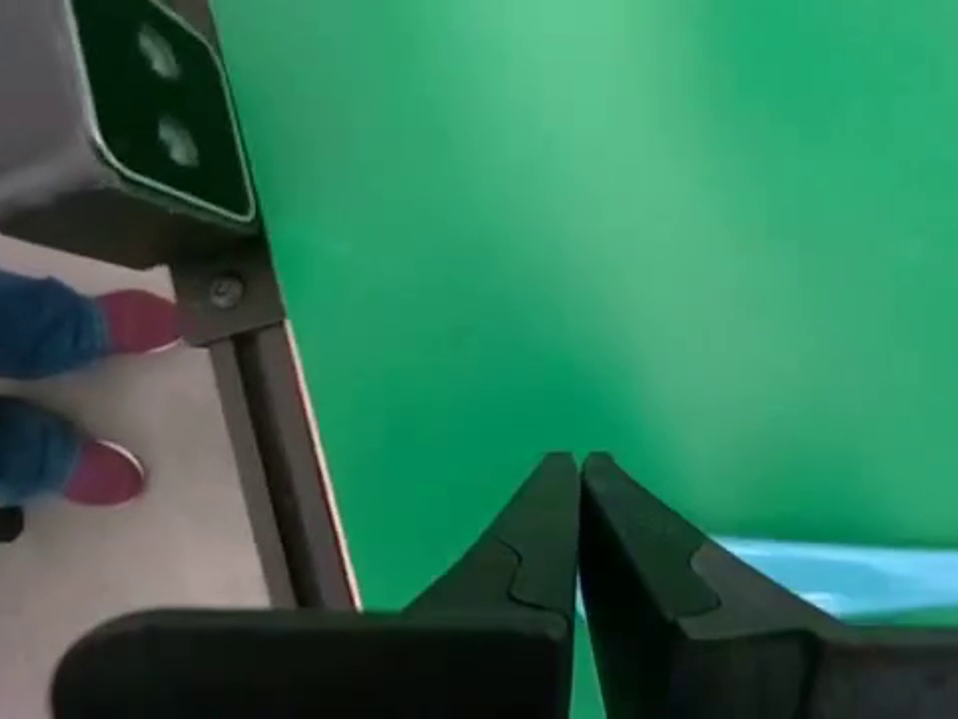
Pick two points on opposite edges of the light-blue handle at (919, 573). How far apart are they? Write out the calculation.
Actual size: about 1.2 cm
Opposite edges: (918, 607), (920, 549)
Size in pixels = sqrt((920 - 918)^2 + (607 - 549)^2) = 58 px
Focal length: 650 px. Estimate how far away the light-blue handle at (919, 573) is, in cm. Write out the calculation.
Distance from the camera = focal length * actual size / size in pixels = 650 * 1.2 / 58 = 13.4 cm
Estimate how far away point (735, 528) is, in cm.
13.6
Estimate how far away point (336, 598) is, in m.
0.14
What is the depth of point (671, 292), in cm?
13.9
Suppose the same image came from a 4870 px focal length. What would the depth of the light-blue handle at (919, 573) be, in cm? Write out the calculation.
Distance from the camera = focal length * actual size / size in pixels = 4870 * 1.2 / 58 = 100.8 cm
